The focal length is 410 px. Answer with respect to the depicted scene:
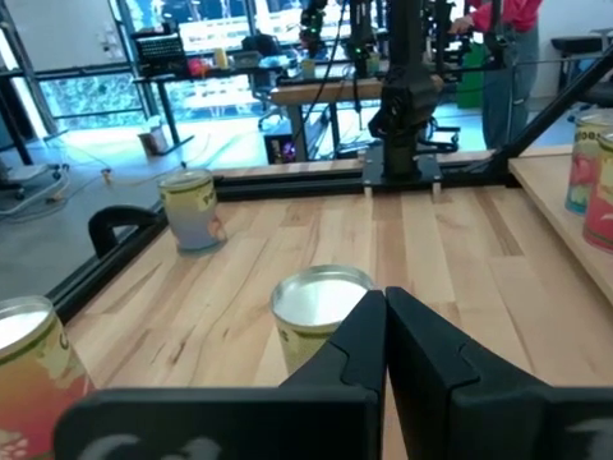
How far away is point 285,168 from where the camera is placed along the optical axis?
0.806m

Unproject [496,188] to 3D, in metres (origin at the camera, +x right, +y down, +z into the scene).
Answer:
(0.292, -0.064, 0.613)

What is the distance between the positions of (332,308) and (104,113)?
4898 millimetres

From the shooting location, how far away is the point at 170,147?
4.198m

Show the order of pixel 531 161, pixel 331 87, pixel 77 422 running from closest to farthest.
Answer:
pixel 77 422 < pixel 531 161 < pixel 331 87

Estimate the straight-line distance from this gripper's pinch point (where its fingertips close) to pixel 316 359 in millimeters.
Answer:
44

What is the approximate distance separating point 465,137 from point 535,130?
9.441ft

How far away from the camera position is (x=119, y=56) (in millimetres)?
4211

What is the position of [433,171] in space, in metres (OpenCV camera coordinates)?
(0.201, -0.092, 0.640)

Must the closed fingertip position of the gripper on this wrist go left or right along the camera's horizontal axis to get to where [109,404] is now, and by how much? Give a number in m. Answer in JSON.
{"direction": "left", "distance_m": 0.037}

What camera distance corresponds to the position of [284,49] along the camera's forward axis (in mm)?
3610

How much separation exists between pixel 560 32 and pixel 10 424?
4912 millimetres

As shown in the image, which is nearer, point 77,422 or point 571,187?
point 77,422

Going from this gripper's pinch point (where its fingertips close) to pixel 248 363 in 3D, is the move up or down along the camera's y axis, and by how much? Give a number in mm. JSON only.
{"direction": "down", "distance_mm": 94}

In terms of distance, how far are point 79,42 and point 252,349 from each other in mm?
4762

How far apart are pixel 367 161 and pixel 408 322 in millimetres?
648

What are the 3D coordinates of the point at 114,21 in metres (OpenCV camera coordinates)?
(-1.810, -1.978, 4.084)

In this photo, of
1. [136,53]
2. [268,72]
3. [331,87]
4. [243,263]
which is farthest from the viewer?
[136,53]

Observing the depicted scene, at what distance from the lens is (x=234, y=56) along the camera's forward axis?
11.793ft

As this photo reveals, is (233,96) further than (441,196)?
Yes

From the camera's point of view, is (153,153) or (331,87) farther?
(153,153)

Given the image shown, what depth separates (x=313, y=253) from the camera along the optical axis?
512 mm

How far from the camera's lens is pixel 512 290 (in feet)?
1.273

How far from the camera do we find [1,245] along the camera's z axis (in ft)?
9.401

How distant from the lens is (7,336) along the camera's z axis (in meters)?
0.276

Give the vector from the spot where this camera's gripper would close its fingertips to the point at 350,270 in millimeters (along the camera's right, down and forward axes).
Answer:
(11, 8, 176)

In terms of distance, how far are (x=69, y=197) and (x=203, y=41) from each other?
1770mm
